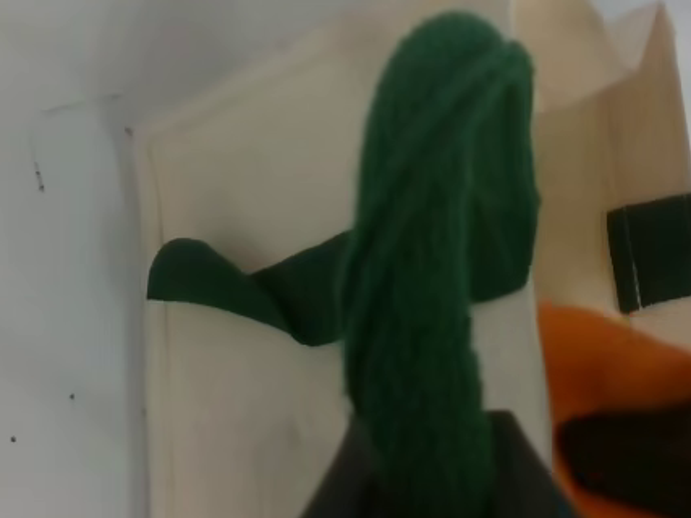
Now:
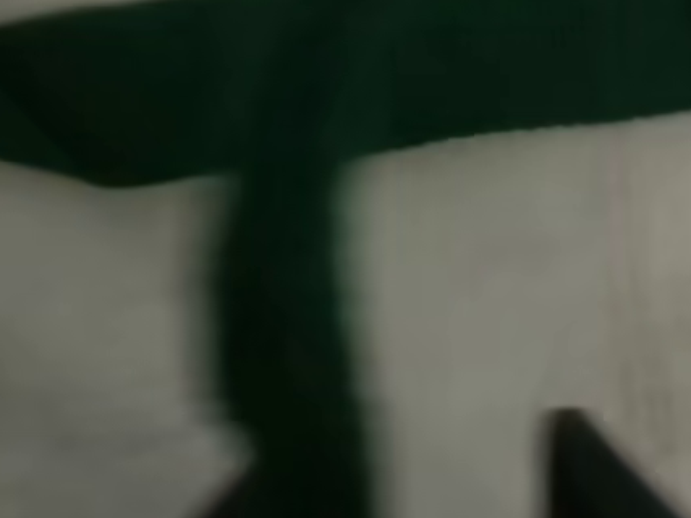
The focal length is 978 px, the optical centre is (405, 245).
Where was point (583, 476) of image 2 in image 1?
on the gripper
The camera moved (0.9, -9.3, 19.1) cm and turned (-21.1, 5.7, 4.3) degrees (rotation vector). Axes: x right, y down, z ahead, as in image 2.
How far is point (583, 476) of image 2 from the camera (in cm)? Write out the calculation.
Same point in image 1: it moves with the camera, so can't triangulate
Depth ≈ 10.2 cm
